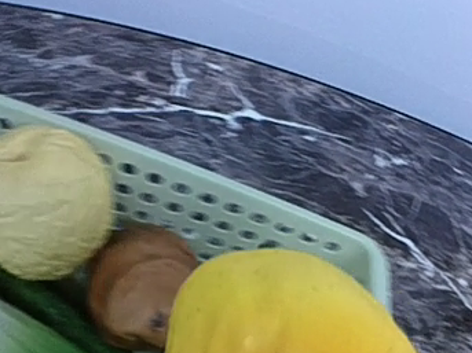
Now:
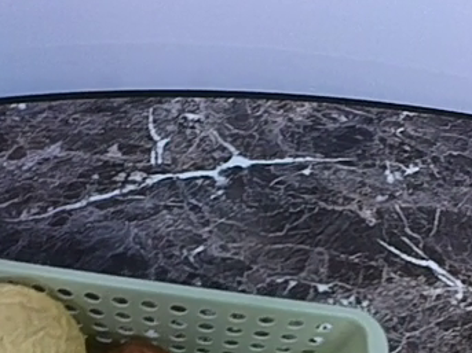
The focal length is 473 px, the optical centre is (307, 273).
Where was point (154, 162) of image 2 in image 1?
[177, 95]
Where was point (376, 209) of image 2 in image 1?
[365, 184]
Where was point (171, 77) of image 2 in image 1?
[199, 30]
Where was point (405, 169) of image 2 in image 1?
[393, 159]
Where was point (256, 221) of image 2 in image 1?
[261, 166]
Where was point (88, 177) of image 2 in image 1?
[111, 91]
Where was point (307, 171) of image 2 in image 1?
[310, 137]
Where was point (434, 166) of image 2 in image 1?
[417, 164]
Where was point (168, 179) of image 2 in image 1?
[186, 111]
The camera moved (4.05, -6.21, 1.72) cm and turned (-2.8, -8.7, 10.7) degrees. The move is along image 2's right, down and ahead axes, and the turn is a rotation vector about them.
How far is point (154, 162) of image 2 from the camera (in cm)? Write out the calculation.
In image 1: (177, 95)
Lens distortion: too large to triangulate
Depth by eye ≈ 36.2 cm
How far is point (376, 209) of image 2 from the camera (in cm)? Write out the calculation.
In image 1: (365, 184)
Lens distortion: small
Corrected for the turn = (365, 184) rotated by (2.8, 8.7, -10.7) degrees = (420, 141)
Disparity in y = 141 - 209 = -68 px
Pixels from centre = 141 - 273 = -132 px
Depth = (focal length * move down - pixels from centre * move ahead) / disparity = (473 * (-6.21) - (-132) * 1.72) / (-68) = (-2937.33 - (-227.04)) / (-68) = -2710.29 / (-68) = 39.9 cm
